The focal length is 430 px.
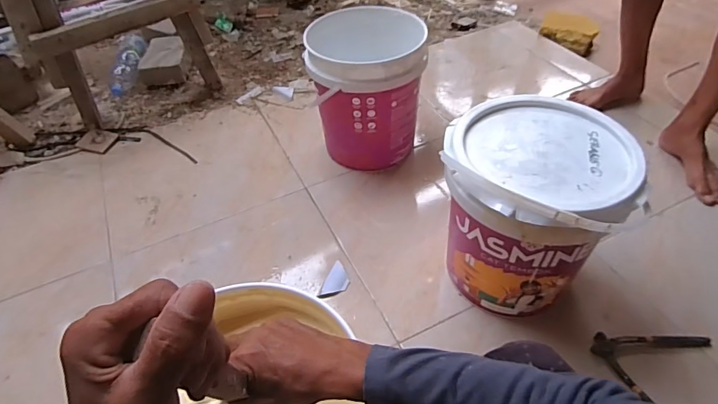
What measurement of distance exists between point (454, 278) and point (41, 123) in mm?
1367

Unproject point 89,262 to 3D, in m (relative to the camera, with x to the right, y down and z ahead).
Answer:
(-0.623, 0.140, 1.005)

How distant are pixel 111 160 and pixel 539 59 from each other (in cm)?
148.4

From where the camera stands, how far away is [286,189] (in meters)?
1.15

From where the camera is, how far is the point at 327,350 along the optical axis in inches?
16.17

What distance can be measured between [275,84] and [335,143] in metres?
0.49

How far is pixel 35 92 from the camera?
145.0cm

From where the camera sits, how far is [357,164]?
1.17 m

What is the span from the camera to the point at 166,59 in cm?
147.6

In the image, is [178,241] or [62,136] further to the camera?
[62,136]

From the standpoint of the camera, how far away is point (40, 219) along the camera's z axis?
1.10 m

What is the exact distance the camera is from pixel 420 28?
102.2 centimetres

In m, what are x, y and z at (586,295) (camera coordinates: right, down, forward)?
(0.467, 0.191, 0.891)

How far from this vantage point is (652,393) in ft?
2.53

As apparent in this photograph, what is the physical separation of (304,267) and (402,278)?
0.729 feet

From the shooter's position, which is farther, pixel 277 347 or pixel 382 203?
pixel 382 203

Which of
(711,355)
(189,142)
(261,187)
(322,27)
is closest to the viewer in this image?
(711,355)

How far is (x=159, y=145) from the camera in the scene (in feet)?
4.26

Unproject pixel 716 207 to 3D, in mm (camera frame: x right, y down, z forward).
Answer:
(858, 13, 1043)

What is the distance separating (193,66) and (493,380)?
144.9 cm

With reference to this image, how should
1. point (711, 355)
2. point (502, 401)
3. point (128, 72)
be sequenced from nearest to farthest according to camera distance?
point (502, 401)
point (711, 355)
point (128, 72)

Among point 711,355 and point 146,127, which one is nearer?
point 711,355

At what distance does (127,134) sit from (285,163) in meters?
0.53
